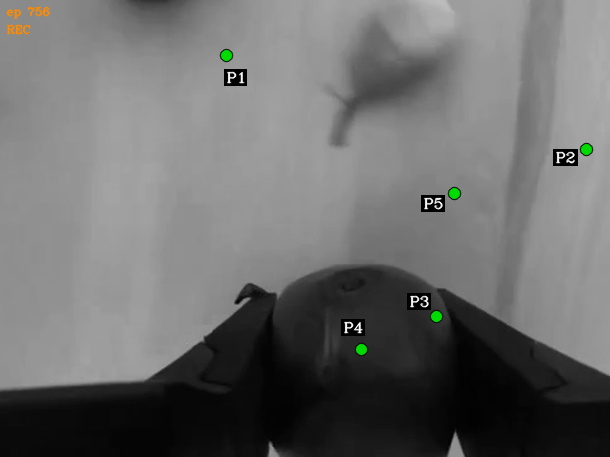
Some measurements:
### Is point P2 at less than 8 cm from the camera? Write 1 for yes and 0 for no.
0

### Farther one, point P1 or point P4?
Point P1.

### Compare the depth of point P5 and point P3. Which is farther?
Point P5.

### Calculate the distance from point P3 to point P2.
8.5 cm.

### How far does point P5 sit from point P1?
9.0 cm.

